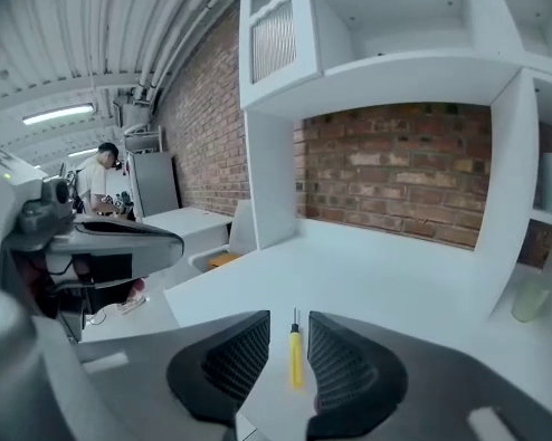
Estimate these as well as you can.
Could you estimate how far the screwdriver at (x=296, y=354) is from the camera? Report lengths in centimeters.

It's roughly 24 centimeters from the lens.

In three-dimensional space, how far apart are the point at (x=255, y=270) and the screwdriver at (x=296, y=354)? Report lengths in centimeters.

My estimate is 32 centimeters.

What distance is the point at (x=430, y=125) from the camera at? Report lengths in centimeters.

Somewhere near 39 centimeters.

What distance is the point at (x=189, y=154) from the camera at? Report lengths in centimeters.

About 182 centimeters from the camera.

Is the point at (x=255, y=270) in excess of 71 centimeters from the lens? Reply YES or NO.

NO.

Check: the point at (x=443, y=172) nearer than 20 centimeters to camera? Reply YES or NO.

NO.

